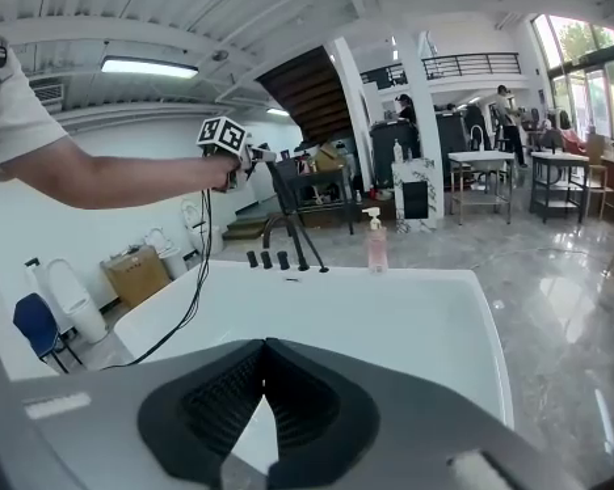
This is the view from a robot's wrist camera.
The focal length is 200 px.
Tell which is farther away: the spot at pixel column 256, row 184 or the spot at pixel column 368, row 131. Answer in a sentence.
The spot at pixel column 256, row 184 is the farther one.
Tell which is farther away: the spot at pixel column 175, row 258 or the spot at pixel column 335, row 68. Answer in a sentence.
The spot at pixel column 335, row 68 is the farther one.
Tell which is farther away: the spot at pixel column 185, row 256 or the spot at pixel column 394, row 160. Answer in a sentence.
The spot at pixel column 185, row 256 is the farther one.
What distance separates the spot at pixel column 255, row 72 from the camera? Tell me briefly.
Estimated at 8.1 feet.
How distant is the spot at pixel column 368, row 131 from the spot at pixel column 394, row 160? Tell me briefly.
About 3.2 feet, straight-line.
